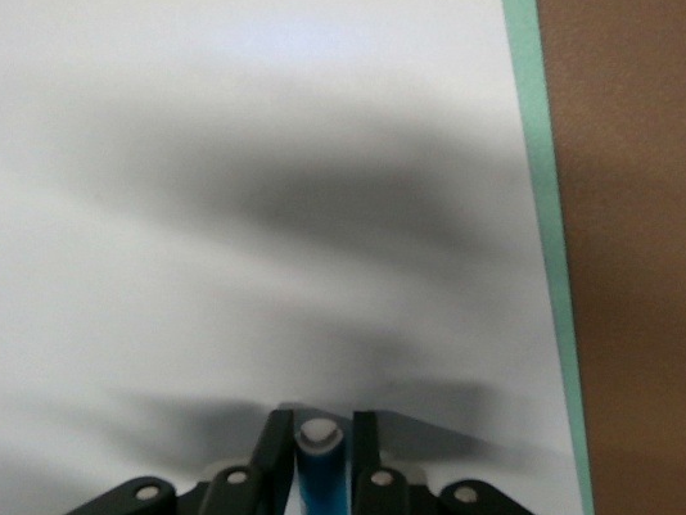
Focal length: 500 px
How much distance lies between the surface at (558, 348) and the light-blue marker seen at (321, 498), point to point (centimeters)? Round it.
about 9 cm
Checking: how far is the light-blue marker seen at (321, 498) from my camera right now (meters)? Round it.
about 0.15 m
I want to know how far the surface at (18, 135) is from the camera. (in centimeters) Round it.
about 15 cm
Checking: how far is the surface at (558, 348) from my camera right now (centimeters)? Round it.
about 15 cm
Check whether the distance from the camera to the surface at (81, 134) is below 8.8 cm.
no
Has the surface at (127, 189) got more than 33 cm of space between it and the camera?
no
